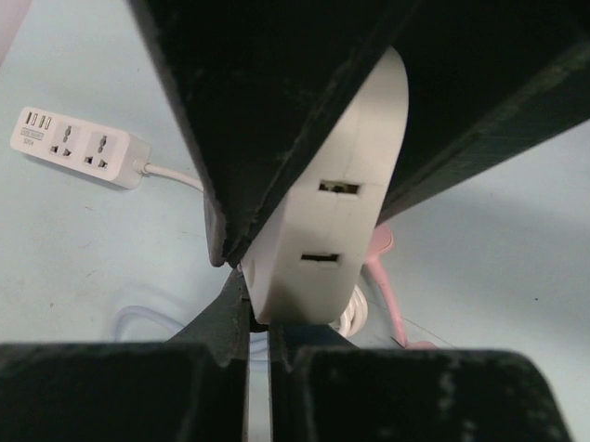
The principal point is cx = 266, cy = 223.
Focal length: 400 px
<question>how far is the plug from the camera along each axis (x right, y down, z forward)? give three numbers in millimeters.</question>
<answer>(10, 2, 67)</answer>
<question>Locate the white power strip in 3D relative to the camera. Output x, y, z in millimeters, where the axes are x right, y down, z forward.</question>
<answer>(-182, -76, 387)</answer>
